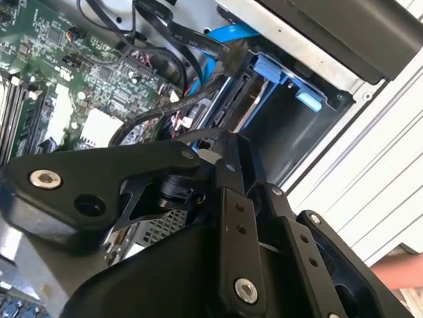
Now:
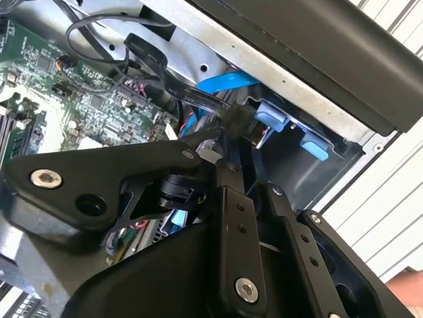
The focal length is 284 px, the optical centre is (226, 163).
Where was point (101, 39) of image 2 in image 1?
[108, 11]
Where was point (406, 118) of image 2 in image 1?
[392, 66]
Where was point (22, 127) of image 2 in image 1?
[34, 98]
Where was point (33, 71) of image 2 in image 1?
[44, 43]
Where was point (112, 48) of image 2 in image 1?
[119, 20]
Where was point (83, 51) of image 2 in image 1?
[91, 23]
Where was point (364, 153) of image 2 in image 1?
[355, 102]
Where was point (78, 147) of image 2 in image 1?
[87, 119]
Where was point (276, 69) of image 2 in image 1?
[272, 19]
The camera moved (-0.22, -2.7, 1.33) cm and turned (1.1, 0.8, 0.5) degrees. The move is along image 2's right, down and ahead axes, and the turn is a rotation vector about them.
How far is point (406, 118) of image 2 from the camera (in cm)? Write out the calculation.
Match in image 1: (392, 66)
Lens distortion: small
With the camera's turn undone = (392, 66) rotated by (-1.1, -0.8, -0.5) degrees = (385, 71)
Parallax in y = 71 - 118 = -47 px
Pixels from centre = 71 - 163 = -92 px
Depth = (focal length * move down - pixels from centre * move ahead) / parallax = (284 * (-2.7) - (-92) * 1.33) / (-47) = (-766.8 - (-122.36)) / (-47) = -644.44 / (-47) = 13.7 cm
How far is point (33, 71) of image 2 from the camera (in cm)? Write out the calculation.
Match in image 1: (44, 43)
Lens distortion: small
With the camera's turn undone = (44, 43) rotated by (-1.1, -0.8, -0.5) degrees = (39, 50)
Parallax in y = 50 - 71 = -21 px
Pixels from centre = 50 - 163 = -113 px
Depth = (focal length * move down - pixels from centre * move ahead) / parallax = (284 * (-2.7) - (-113) * 1.33) / (-21) = (-766.8 - (-150.29)) / (-21) = -616.51 / (-21) = 29.4 cm
